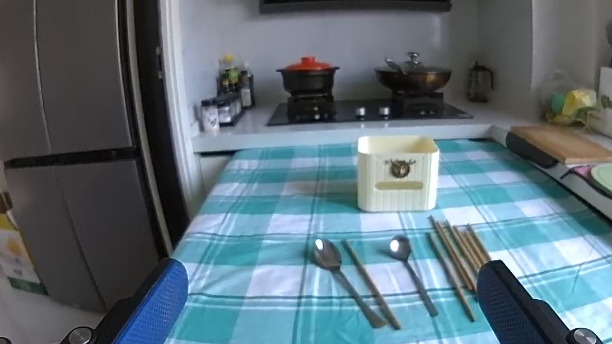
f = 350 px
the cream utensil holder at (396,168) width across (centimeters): 15.8
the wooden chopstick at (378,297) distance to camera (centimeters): 45.1
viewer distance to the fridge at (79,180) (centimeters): 104.9
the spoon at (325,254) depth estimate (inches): 21.0
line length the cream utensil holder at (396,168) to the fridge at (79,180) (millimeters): 1135
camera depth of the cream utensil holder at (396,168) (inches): 25.9
